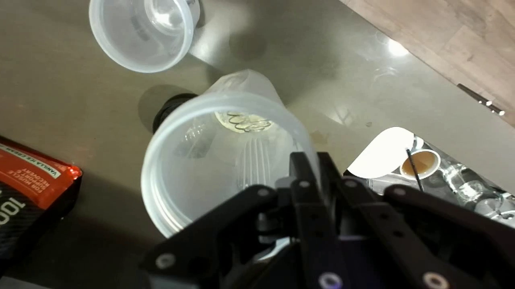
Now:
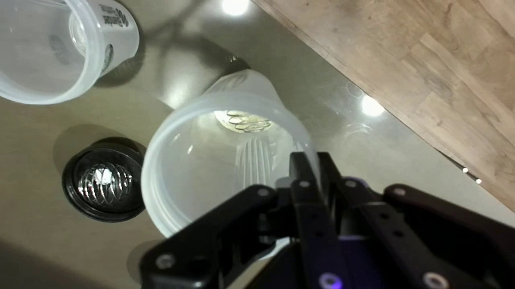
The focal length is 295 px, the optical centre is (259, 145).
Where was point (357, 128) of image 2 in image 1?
[385, 71]
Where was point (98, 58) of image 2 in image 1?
[191, 35]
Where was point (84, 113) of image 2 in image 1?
[160, 76]
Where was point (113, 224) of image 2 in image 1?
hidden
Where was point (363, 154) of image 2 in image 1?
[390, 93]
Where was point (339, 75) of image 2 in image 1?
[369, 26]
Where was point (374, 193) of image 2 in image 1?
on the gripper
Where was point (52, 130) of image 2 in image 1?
[137, 92]
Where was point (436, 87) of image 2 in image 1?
[468, 20]
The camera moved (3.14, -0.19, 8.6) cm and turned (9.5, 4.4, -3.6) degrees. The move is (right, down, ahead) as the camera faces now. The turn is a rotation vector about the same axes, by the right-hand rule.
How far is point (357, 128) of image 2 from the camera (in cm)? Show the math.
In image 1: (385, 71)
Lens distortion: small
With the camera's turn undone = (385, 71) rotated by (-9.5, -4.4, 3.6) degrees = (359, 130)
Shift in x = 359 − 357 = 2 px, too small to triangulate
Depth by eye ≈ 37.4 cm
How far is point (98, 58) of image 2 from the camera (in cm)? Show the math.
In image 1: (191, 35)
Lens distortion: small
With the camera's turn undone = (191, 35) rotated by (-9.5, -4.4, 3.6) degrees = (176, 82)
Shift in x = 176 − 98 = 78 px
Pixels from centre = 176 − 259 = -83 px
Depth = (focal length × move right − pixels from centre × move ahead) / shift = (295 × 3.14 − (-83) × 8.6) / 78 = (926.3 − (-713.8)) / 78 = 1640.1 / 78 = 21.0 cm
